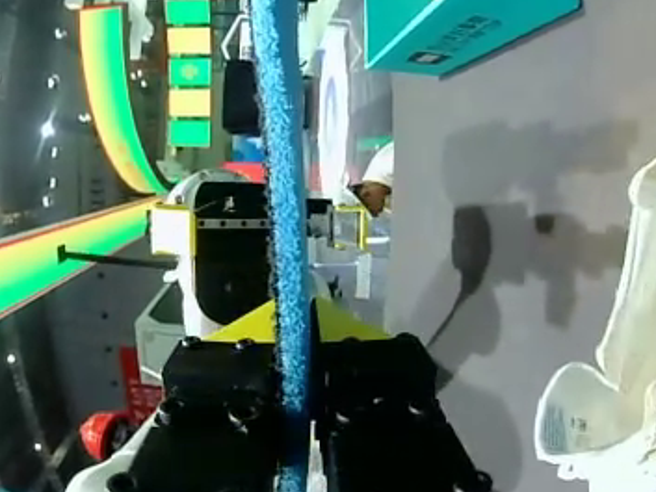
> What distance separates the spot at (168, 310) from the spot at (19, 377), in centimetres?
Best guess: 333.4 centimetres.
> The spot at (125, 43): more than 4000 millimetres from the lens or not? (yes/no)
yes
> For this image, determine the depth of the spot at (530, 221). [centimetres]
42.5 centimetres, roughly.
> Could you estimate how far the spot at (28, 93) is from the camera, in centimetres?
That's 477.5 centimetres.
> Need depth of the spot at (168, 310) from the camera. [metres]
Roughly 5.641 metres.
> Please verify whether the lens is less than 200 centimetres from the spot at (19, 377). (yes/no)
no
